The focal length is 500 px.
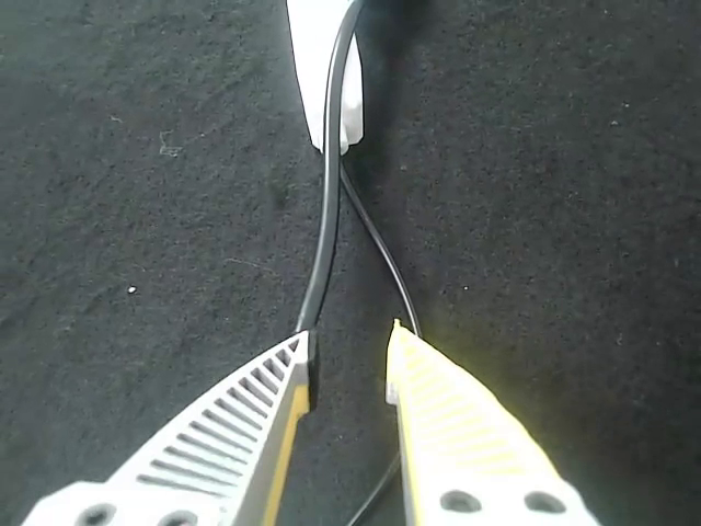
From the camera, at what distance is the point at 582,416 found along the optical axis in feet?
0.448

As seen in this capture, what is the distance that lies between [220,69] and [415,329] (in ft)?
0.400

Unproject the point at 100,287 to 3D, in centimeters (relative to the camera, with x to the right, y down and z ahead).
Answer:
(-8.0, 1.0, 16.8)

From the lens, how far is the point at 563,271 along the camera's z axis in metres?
0.149

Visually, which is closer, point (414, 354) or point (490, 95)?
point (414, 354)

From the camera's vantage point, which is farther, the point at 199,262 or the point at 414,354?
the point at 199,262

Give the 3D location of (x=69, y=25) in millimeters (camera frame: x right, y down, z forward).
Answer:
(-112, -96, 208)

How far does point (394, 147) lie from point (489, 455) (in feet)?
0.365

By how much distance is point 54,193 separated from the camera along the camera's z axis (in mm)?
183

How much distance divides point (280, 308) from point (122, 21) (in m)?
0.141

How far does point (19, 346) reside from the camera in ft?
0.545

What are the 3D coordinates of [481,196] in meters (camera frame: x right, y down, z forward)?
(0.046, -0.019, 0.160)

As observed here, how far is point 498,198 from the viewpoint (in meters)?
0.159

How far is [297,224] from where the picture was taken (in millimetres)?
165

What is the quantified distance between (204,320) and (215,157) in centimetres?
5.9

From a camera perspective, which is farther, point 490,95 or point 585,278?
point 490,95

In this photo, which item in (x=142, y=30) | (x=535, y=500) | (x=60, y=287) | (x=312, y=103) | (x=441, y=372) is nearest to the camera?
(x=535, y=500)

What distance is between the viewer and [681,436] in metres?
0.132

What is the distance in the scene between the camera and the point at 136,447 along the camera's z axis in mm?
150

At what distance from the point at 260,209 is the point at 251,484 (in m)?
0.106

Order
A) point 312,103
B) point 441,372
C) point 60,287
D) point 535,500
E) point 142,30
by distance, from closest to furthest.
point 535,500 < point 441,372 < point 312,103 < point 60,287 < point 142,30

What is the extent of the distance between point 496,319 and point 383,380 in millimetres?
38

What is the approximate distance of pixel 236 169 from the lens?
175mm
